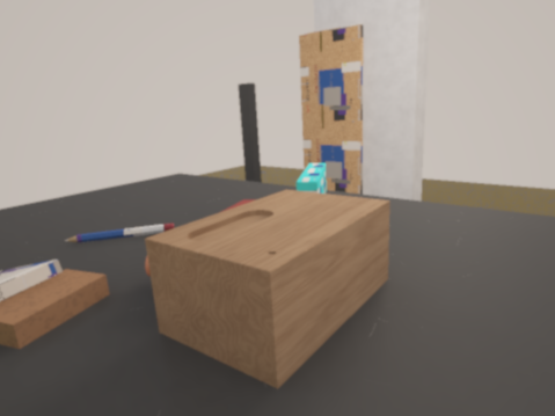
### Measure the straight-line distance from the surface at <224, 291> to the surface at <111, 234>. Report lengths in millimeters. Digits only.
323

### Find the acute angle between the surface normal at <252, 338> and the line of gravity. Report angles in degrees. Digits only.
90

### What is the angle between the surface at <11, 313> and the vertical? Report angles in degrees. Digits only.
90

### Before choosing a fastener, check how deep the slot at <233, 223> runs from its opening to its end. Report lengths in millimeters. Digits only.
5

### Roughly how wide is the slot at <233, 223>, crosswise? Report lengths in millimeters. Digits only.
27

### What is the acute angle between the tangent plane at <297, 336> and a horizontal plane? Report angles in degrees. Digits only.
90

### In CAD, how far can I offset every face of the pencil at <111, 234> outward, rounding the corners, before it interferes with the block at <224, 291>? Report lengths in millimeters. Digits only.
183

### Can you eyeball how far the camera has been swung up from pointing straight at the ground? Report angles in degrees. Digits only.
75

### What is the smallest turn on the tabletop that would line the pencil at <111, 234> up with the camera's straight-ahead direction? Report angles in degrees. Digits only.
77

